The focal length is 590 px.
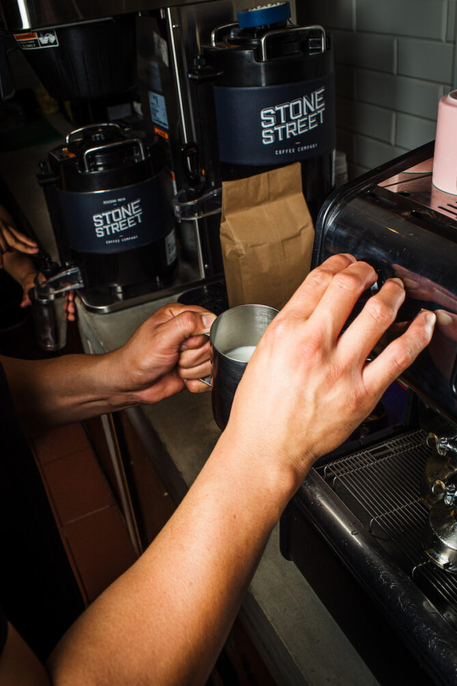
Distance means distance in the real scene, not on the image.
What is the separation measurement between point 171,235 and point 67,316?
0.34m

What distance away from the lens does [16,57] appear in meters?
3.34

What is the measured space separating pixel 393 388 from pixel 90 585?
1470mm

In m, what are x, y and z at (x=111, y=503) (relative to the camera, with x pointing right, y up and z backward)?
(-0.46, -0.62, -2.27)

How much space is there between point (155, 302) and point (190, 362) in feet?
1.71

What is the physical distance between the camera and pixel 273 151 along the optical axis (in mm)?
1089

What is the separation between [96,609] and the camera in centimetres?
50

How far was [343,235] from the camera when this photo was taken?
0.65m

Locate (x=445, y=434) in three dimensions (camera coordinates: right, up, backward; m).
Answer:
(0.24, -0.10, -0.64)

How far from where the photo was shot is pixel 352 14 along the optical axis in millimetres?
1509

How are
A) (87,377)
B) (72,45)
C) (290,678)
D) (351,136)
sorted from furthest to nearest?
(351,136) → (72,45) → (87,377) → (290,678)

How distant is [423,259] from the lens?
56cm

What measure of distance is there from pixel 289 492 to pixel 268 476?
0.03 meters

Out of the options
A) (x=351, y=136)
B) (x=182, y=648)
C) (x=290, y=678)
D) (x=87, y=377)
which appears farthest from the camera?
(x=351, y=136)

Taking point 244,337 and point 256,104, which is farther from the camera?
point 256,104

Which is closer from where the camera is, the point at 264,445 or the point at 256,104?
the point at 264,445

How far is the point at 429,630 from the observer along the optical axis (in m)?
0.52

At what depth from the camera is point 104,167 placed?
1190 millimetres

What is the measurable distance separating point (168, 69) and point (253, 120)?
0.92ft

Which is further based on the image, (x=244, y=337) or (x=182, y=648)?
(x=244, y=337)

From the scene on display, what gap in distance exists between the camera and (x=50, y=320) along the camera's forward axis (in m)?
1.46

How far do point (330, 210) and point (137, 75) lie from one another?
0.89 meters

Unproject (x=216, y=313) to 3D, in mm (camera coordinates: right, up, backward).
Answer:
(-25, 60, -1184)
